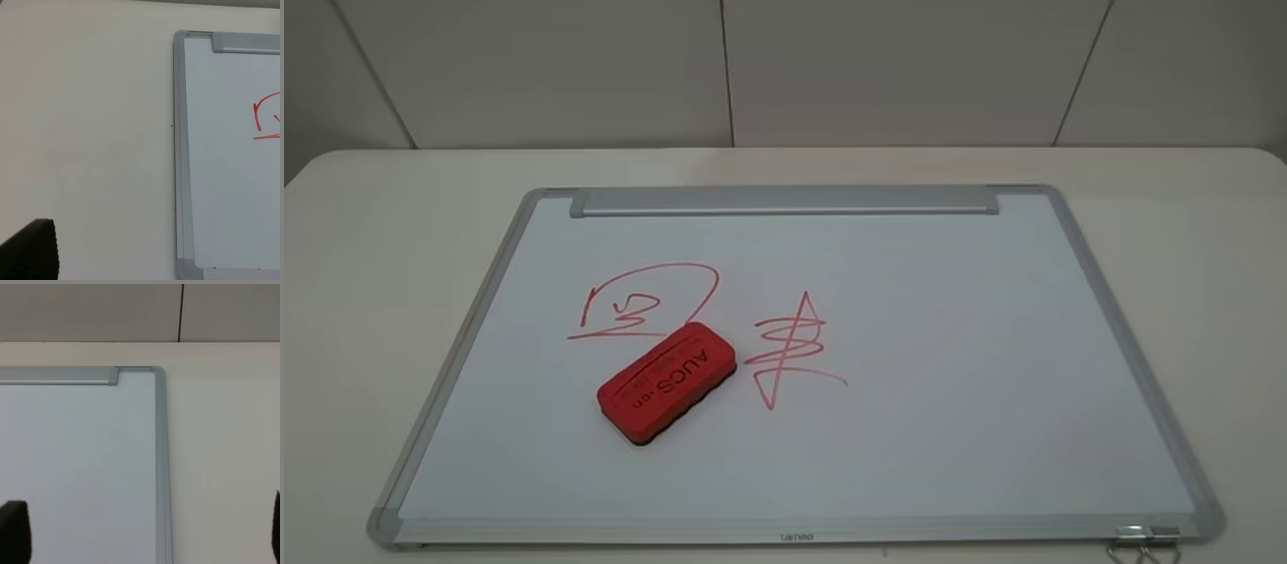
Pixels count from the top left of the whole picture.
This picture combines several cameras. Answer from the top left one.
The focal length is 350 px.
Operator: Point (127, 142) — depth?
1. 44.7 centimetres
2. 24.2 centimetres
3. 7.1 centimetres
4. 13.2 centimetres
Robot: 1
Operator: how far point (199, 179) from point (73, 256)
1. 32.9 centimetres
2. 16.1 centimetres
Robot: 2
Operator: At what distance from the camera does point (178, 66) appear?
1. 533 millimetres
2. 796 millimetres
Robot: 1
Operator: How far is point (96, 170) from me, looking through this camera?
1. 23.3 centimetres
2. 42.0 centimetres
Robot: 2
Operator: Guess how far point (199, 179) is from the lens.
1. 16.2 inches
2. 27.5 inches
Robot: 1
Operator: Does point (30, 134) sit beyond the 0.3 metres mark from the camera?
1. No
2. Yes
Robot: 2
